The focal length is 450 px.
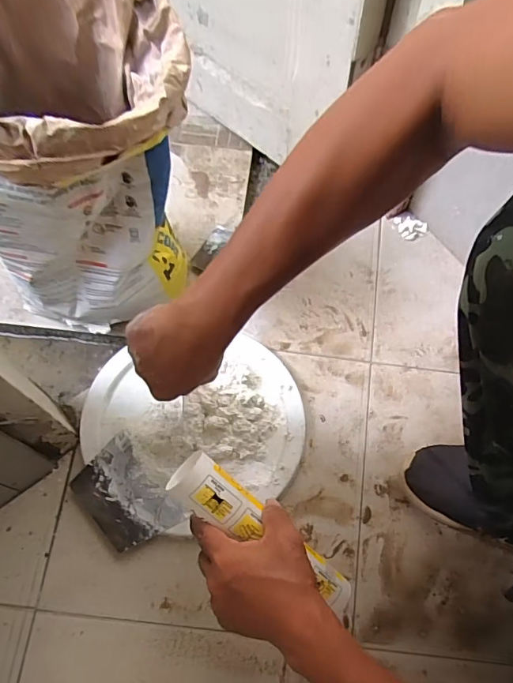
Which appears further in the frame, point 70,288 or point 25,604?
point 70,288

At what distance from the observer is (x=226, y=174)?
0.939 meters

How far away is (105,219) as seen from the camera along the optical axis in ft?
2.048

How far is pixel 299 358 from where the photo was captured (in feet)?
2.267

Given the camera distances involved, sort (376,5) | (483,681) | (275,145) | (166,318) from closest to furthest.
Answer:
1. (166,318)
2. (483,681)
3. (376,5)
4. (275,145)

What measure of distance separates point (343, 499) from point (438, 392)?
0.742ft

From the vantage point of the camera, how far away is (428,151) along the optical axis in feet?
1.140

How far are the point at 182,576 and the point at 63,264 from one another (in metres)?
0.433

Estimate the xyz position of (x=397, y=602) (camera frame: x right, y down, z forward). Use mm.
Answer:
(185, 343, 505)

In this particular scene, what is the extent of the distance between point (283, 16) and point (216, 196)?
10.27 inches

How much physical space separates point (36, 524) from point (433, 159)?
595 millimetres

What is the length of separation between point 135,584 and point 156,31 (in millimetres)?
591

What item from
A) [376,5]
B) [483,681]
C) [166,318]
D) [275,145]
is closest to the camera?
[166,318]

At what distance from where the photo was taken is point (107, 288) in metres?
0.662

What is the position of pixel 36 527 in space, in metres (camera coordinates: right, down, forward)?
(-0.293, 0.254, 0.560)

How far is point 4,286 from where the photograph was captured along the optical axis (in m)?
0.813

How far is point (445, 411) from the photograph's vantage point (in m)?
0.647

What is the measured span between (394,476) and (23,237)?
1.801ft

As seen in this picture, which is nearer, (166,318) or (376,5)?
(166,318)

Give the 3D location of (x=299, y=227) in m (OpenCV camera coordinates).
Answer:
(0.032, -0.072, 0.355)

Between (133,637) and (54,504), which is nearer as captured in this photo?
(133,637)

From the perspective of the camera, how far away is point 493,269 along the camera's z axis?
0.295m

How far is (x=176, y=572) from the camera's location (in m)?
0.528
